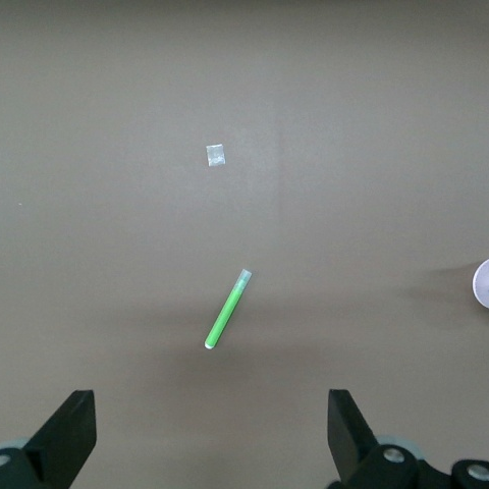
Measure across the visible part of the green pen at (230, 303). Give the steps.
Real size ~ 12.8 cm
Opposite edges: (208, 347), (247, 271)
Apparent size = sqrt((247 - 208)**2 + (347 - 271)**2) = 85 px
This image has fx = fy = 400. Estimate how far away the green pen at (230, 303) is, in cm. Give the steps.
Distance from the camera = focal length * real size / apparent size = 400 * 12.8 / 85 = 60.2 cm
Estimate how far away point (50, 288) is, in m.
0.59
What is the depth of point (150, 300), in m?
0.59
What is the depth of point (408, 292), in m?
0.59
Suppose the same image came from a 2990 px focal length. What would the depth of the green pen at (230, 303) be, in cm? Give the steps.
Distance from the camera = focal length * real size / apparent size = 2990 * 12.8 / 85 = 450.3 cm
